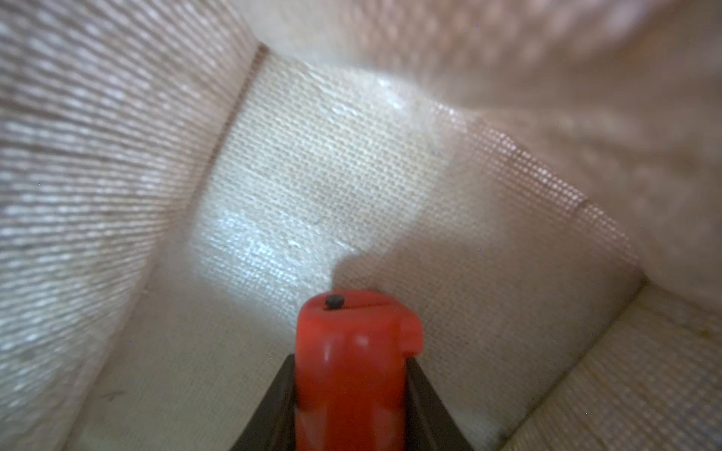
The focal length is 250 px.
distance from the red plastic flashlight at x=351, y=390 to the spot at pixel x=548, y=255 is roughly 83 mm
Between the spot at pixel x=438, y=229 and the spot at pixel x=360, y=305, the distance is 38 mm.
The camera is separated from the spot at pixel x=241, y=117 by 88 mm.
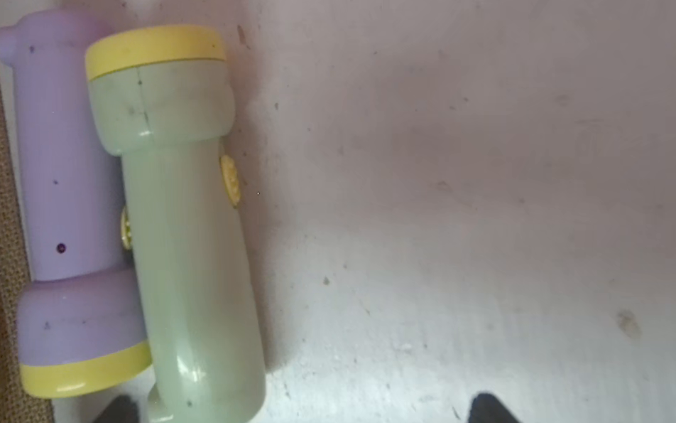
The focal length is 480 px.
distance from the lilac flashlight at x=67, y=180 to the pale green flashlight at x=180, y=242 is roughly 44 mm
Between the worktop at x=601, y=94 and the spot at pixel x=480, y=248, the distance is 57 mm.
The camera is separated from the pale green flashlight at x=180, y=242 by 149 mm.
